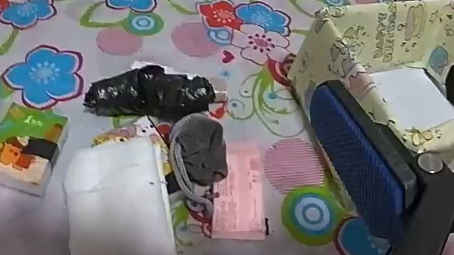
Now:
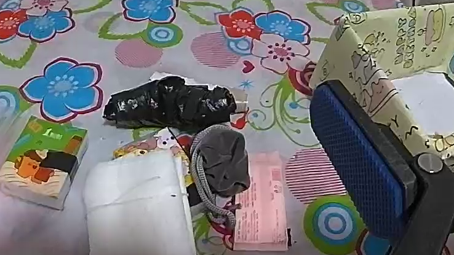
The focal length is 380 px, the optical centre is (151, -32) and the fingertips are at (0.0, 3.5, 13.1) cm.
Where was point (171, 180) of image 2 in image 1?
[150, 168]
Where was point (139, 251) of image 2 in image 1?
[118, 238]
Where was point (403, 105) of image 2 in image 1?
[381, 98]
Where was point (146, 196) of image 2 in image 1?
[126, 183]
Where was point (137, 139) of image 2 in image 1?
[117, 126]
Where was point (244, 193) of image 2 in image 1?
[222, 182]
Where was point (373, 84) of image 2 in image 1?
[351, 77]
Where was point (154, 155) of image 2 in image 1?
[134, 142]
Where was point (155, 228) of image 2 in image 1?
[134, 215]
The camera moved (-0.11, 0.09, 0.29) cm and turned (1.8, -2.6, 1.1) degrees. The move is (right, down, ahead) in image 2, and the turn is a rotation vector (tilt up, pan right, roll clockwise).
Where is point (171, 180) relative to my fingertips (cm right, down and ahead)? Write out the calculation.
In image 1: (150, 168)
Lens distortion: too large to triangulate
Estimated depth ≈ 21.7 cm
Right of the camera ≈ 1.3 cm
Down from the camera ≈ 13.6 cm
From the fingertips = (right, down, depth) − fingertips = (1.3, 13.6, 21.7) − (0.0, 3.5, 13.1) = (1.3, 10.1, 8.6) cm
Between the fingers? no
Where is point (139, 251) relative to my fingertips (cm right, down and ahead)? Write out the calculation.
In image 1: (118, 238)
Lens distortion: too large to triangulate
Estimated depth ≈ 18.6 cm
Right of the camera ≈ -0.7 cm
Down from the camera ≈ 17.5 cm
From the fingertips = (right, down, depth) − fingertips = (-0.7, 17.5, 18.6) − (0.0, 3.5, 13.1) = (-0.7, 14.0, 5.5) cm
Between the fingers? no
